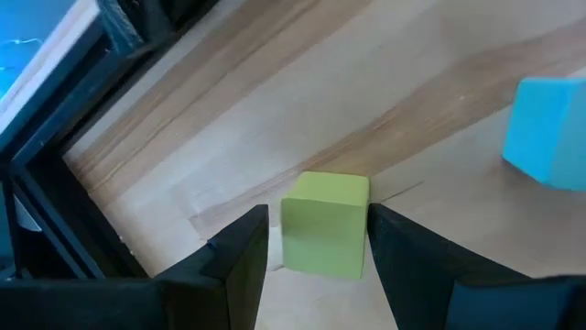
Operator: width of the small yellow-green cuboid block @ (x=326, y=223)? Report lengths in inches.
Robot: 1.2 inches
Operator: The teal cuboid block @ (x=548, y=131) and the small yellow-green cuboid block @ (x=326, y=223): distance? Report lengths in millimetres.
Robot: 69 millimetres
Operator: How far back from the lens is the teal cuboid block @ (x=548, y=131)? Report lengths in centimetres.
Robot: 8.1 centimetres
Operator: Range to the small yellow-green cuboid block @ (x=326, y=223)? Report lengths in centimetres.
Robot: 10.4 centimetres
